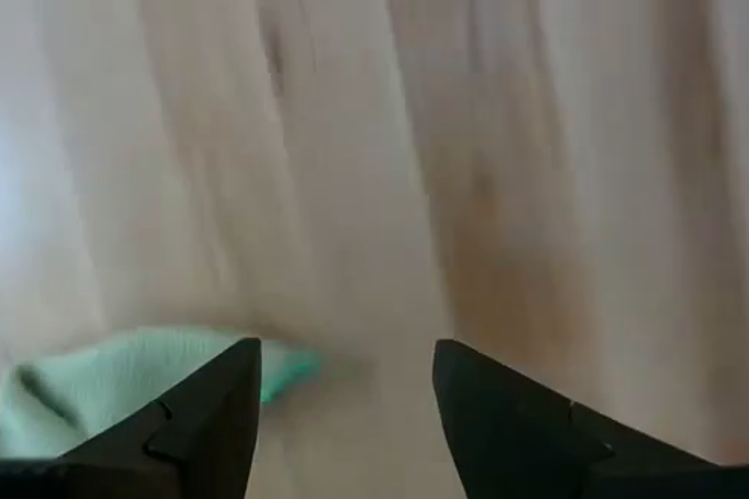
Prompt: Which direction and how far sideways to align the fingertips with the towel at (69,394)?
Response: left: 10.3 cm

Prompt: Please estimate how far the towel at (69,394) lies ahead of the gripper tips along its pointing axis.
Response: 6.5 cm

